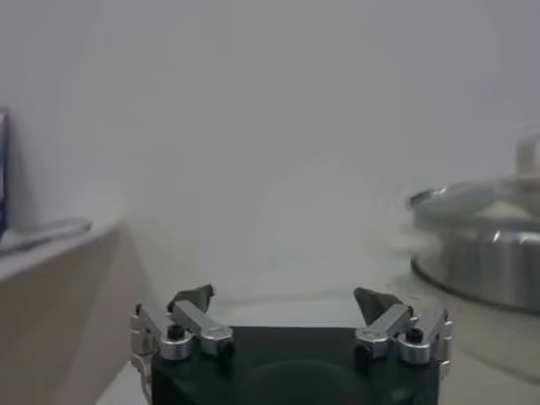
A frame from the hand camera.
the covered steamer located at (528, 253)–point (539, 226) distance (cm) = 2.2
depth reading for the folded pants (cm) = No folded pants visible.
